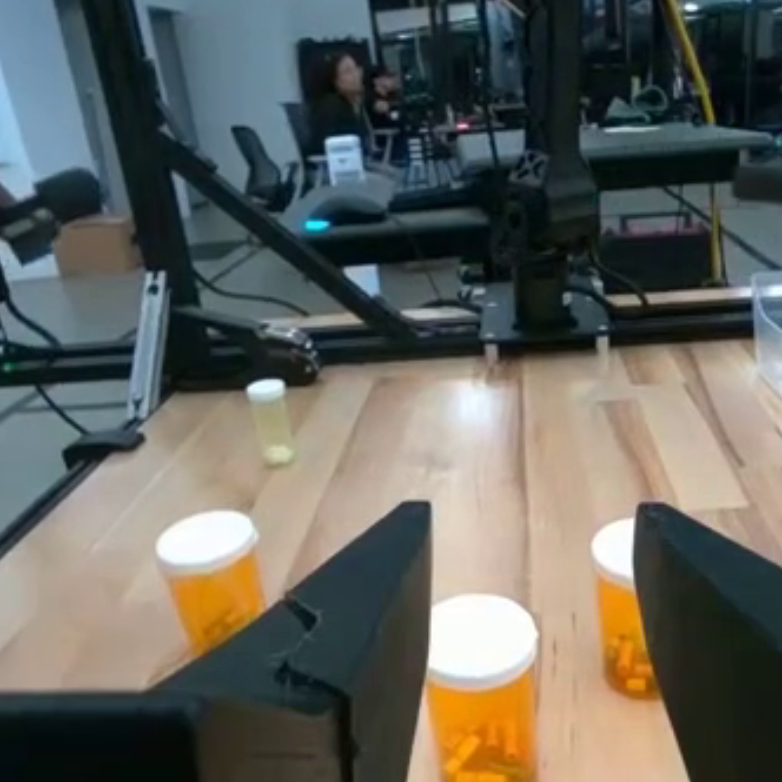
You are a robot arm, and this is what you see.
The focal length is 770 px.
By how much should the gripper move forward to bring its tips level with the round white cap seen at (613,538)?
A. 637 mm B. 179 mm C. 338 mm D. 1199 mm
B
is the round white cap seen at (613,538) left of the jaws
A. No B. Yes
A
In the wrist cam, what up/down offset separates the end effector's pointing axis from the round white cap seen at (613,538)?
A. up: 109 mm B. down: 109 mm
B
